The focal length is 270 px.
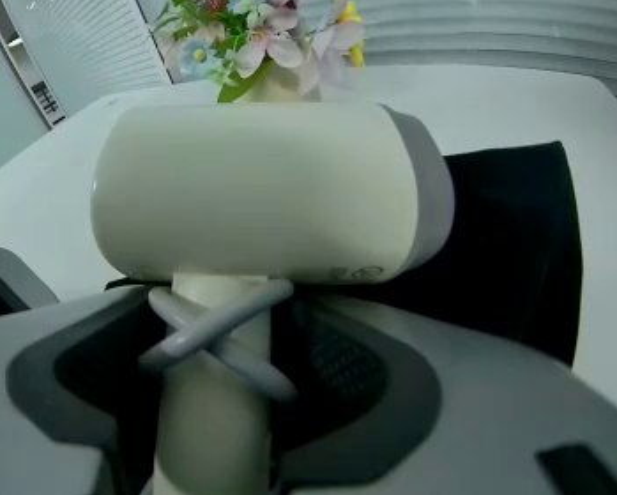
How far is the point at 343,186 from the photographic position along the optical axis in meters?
0.072

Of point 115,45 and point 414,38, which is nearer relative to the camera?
point 414,38

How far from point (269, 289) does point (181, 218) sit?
0.033 meters

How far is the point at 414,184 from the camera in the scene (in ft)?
0.246

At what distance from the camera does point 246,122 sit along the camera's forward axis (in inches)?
2.76

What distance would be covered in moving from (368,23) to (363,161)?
1.257ft

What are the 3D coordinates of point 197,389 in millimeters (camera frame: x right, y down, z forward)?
(-29, 43, 74)

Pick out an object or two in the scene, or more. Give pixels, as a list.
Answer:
- bag [520,228]

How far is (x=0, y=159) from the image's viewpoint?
1089mm

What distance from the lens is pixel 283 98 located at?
0.234 meters

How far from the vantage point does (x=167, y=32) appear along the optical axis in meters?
0.201

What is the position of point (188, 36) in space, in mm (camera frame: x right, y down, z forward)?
(-115, -214, 195)

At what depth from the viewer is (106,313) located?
65mm

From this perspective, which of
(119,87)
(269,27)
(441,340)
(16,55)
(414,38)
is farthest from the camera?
(16,55)

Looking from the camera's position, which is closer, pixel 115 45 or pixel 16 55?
pixel 115 45

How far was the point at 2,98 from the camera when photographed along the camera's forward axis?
0.902 metres

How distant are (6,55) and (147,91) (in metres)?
1.991

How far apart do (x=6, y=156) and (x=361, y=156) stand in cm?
254.2
